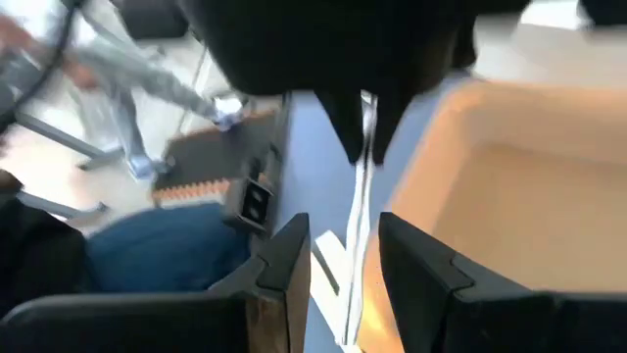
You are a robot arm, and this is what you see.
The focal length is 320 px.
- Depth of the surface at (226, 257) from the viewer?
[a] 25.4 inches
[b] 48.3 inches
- [a]
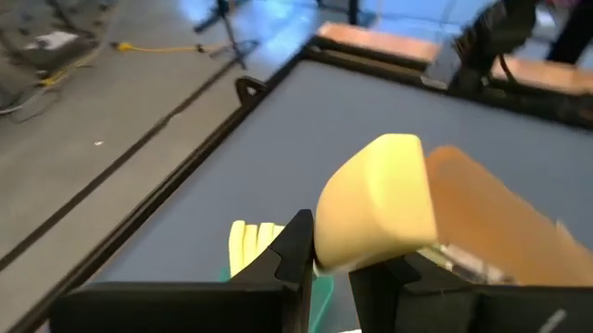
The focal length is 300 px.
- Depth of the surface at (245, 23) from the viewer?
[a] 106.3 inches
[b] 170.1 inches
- [a]
